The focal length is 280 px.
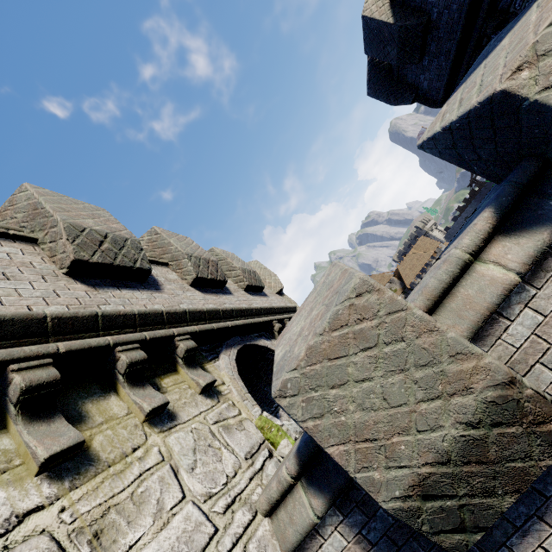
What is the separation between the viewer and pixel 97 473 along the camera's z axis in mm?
2350

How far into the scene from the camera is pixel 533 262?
86.8 inches

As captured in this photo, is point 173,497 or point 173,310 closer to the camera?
point 173,497

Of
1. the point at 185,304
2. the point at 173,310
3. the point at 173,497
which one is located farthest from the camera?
the point at 185,304

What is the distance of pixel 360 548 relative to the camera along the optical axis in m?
2.53

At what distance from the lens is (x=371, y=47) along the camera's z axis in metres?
8.69

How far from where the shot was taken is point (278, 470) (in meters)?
3.25

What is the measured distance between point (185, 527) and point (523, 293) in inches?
137

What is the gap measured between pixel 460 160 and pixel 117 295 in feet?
15.4

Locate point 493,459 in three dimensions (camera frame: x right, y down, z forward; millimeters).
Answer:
(1524, 1283, 1932)

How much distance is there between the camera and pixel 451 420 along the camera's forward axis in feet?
6.35

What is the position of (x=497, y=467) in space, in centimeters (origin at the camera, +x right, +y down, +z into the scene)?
(155, 134, 194)

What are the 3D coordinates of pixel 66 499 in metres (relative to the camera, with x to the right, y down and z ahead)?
(-1.57, 1.68, 2.08)

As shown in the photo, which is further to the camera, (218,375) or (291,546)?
(218,375)

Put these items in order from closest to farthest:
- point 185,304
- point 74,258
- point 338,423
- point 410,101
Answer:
1. point 338,423
2. point 74,258
3. point 185,304
4. point 410,101

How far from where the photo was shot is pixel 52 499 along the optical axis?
6.65 feet

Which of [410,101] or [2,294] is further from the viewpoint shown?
[410,101]

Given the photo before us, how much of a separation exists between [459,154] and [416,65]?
8539 mm

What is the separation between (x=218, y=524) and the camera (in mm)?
2570

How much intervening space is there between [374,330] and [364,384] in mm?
426

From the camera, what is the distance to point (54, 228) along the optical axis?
380 cm

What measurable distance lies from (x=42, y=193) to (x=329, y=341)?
4.78 metres

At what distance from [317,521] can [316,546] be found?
29cm
